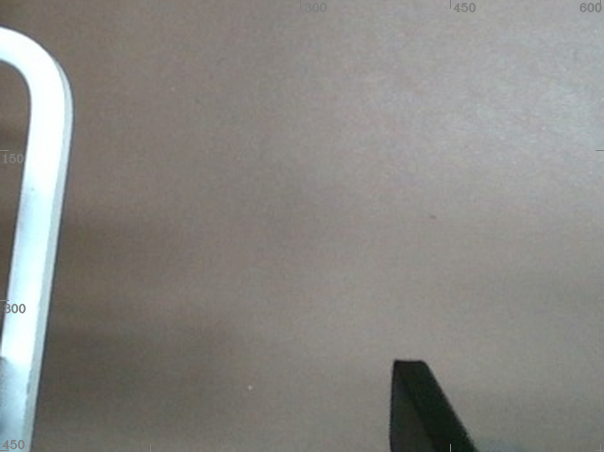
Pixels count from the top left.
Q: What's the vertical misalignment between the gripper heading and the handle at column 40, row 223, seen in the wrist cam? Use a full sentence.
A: In the tool frame, the up-or-down offset from the tool line to the handle at column 40, row 223 is 1.8 inches up.
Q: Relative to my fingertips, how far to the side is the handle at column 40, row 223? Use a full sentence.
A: The horizontal offset in the image from the tool tip to the handle at column 40, row 223 is 1.3 inches left.
